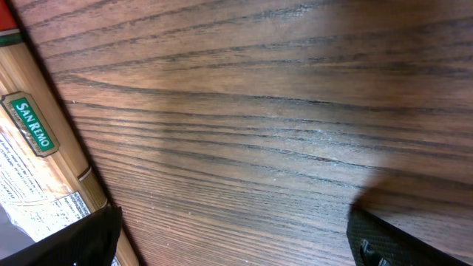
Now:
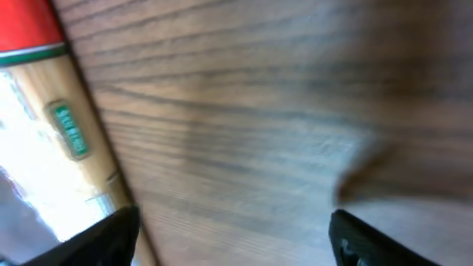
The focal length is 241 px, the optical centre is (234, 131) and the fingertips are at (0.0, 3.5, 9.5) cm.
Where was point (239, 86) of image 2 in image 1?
[207, 70]
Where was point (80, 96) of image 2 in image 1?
[43, 88]
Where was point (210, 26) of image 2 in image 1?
[171, 4]
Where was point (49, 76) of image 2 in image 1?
[3, 66]
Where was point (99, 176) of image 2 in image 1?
[69, 174]
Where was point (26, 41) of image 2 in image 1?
out of view
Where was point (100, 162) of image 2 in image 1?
[69, 158]
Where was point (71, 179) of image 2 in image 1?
[37, 178]
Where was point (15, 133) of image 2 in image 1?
out of view
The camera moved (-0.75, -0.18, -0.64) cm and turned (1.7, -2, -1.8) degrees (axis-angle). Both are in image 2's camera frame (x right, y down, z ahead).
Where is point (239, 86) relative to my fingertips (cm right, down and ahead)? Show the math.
Match in image 1: (207, 70)
Lens distortion: small
With the camera's turn undone = (207, 70) rotated by (-1.7, 2, 1.8) degrees = (217, 77)
Parallax in x = 217 - 239 = -22 px
Pixels from centre = 217 - 234 = -17 px
Depth = (focal length * move right - pixels from centre * move ahead) / parallax = (241 * (-0.75) - (-17) * (-0.64)) / (-22) = (-180.75 - 10.88) / (-22) = -191.63 / (-22) = 8.7 cm
Right of the camera = (x - centre x) * depth / focal length = (239 - 234) * 8.7 / 241 = 0.2 cm
Down from the camera = (y - centre y) * depth / focal length = (86 - 131) * 8.7 / 241 = -1.6 cm
Offset = (right, down, depth) - fingertips = (0.2, -1.6, 8.7) - (0.0, 3.5, 9.5) = (0.2, -5.1, -0.8) cm
Would closing now pinch that exact spot? no
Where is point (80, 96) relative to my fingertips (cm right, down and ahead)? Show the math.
Match in image 1: (43, 88)
Lens distortion: small, but there's too little parallax to triangulate reliably
Estimated depth ≈ 12.3 cm
Right of the camera = (x - centre x) * depth / focal length = (80 - 234) * 12.3 / 241 = -7.9 cm
Down from the camera = (y - centre y) * depth / focal length = (96 - 131) * 12.3 / 241 = -1.8 cm
Offset = (right, down, depth) - fingertips = (-7.9, -1.8, 12.3) - (0.0, 3.5, 9.5) = (-7.9, -5.3, 2.8) cm
Would closing now pinch that exact spot? no
